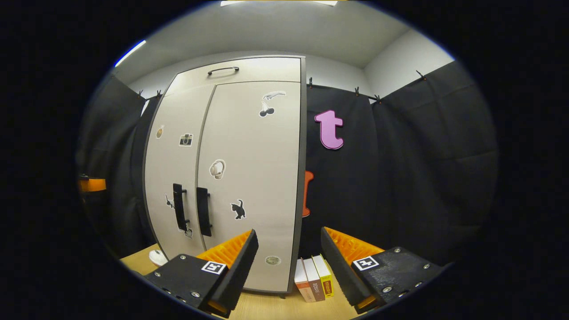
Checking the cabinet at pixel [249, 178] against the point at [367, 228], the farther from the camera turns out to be the point at [367, 228].
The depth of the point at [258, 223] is 30.2 cm.
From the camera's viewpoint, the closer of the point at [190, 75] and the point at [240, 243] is the point at [240, 243].
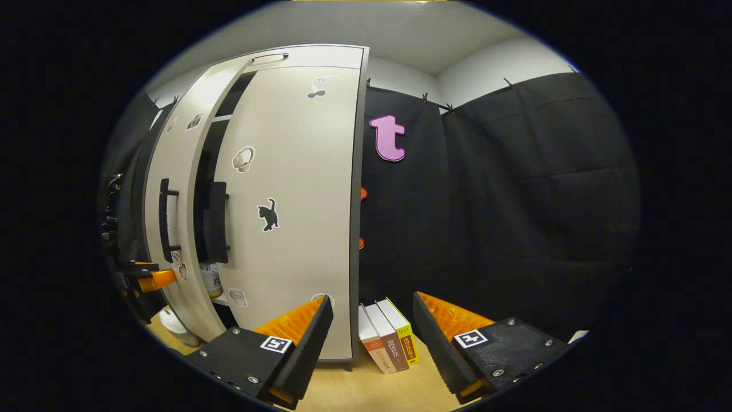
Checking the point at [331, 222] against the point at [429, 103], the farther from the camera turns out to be the point at [429, 103].
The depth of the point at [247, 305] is 24.2 cm.
